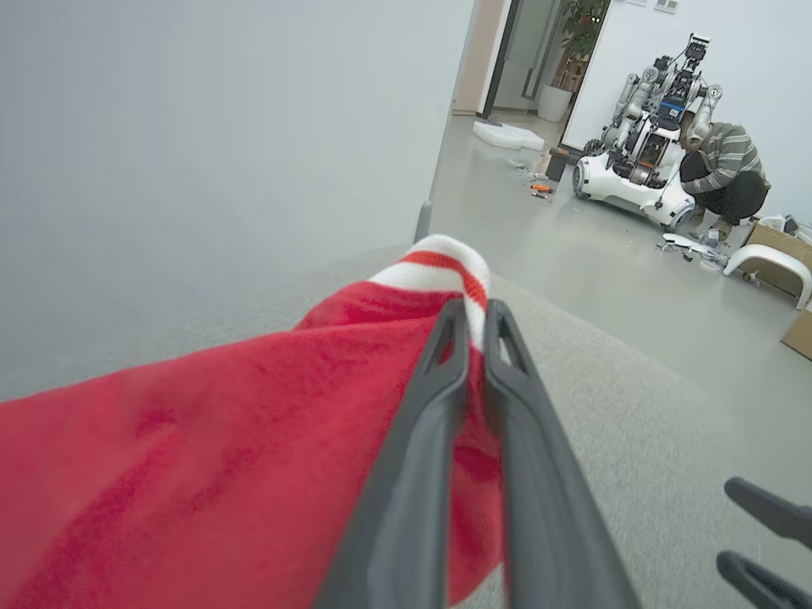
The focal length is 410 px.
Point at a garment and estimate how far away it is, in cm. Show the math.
Location: (728, 150)
Endpoints: (722, 123), (725, 185)
Apparent size = sqrt((725 - 722)^2 + (185 - 123)^2) = 62 px
True size: about 32.2 cm
Distance = focal length * true size / apparent size = 410 * 32.2 / 62 = 212.9 cm
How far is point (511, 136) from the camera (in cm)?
329.4
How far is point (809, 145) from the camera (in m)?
2.578
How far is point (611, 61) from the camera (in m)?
3.190
